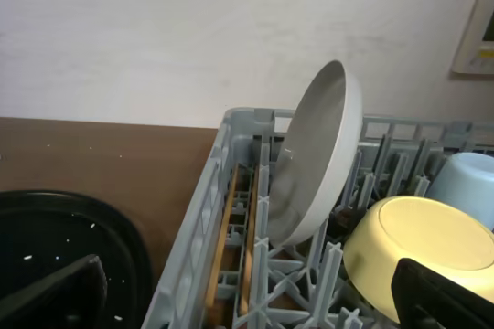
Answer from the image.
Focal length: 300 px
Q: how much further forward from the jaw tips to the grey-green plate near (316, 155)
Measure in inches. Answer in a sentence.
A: In the gripper's forward direction, the gap from the tips to the grey-green plate near (316, 155) measures 8.2 inches.
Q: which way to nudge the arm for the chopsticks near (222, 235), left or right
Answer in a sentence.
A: With the gripper as reference, the chopsticks near (222, 235) sits to the left.
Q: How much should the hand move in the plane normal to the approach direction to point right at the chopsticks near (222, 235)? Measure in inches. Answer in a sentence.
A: In the tool frame, pointing the fingers straight at the chopsticks near (222, 235) calls for a shift of 1.0 inches left and 5.4 inches down.
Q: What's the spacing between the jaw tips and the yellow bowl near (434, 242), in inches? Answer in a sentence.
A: The gap between the jaw tips and the yellow bowl near (434, 242) is about 7.4 inches.
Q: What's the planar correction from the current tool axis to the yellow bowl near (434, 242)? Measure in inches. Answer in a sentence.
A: The alignment correction needed for the yellow bowl near (434, 242) in the end effector's frame is 5.5 inches right and 2.9 inches down.
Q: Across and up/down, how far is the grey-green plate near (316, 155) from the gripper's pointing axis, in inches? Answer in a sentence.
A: The in-plane displacement from the gripper axis to the grey-green plate near (316, 155) amounts to 2.8 inches right and 1.9 inches down.
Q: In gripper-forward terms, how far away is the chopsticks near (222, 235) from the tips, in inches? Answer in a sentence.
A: Projected onto the approach axis, the distance from the fingertips to the chopsticks near (222, 235) comes to 7.6 inches.
